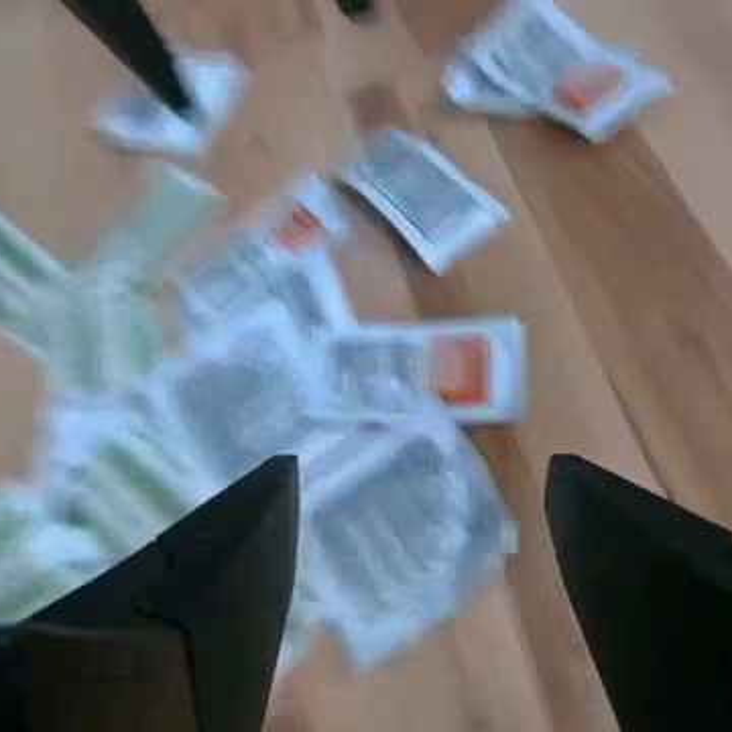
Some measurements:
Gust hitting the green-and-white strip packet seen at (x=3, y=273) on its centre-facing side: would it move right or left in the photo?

Left.

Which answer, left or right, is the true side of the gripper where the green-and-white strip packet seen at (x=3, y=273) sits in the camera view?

Left.

